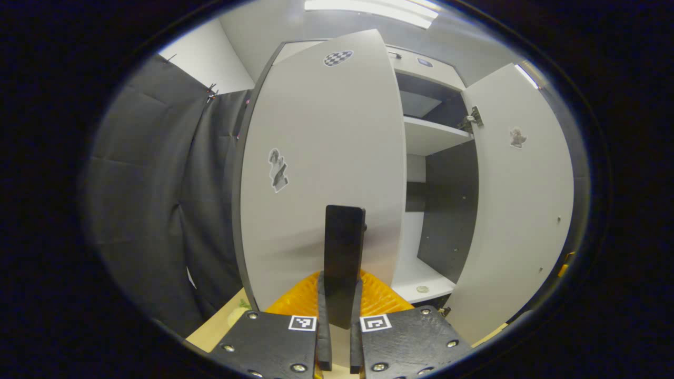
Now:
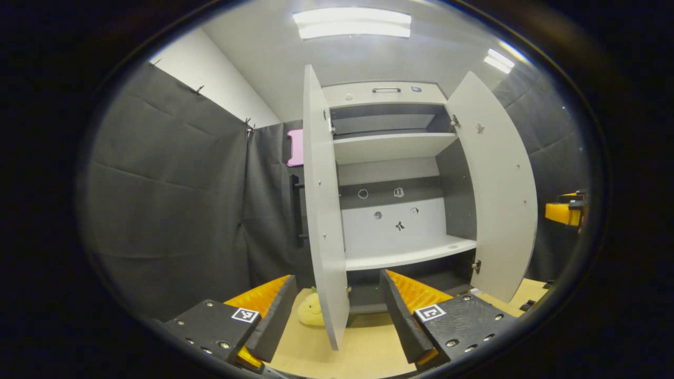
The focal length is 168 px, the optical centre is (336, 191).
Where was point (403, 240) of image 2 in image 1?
hidden
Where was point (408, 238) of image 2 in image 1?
hidden
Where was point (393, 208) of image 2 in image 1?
hidden
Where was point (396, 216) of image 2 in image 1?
hidden
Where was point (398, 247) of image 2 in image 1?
hidden
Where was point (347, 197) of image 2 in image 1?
hidden
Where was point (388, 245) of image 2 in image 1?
hidden
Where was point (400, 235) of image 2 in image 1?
hidden
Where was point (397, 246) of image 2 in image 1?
hidden
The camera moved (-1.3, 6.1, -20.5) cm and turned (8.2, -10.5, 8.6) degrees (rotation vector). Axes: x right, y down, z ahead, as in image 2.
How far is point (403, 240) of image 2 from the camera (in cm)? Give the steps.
Match in image 1: hidden, so can't triangulate
Estimated depth ~ 70.5 cm
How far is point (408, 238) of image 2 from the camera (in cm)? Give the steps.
Match in image 1: hidden, so can't triangulate
Estimated depth ~ 70.4 cm
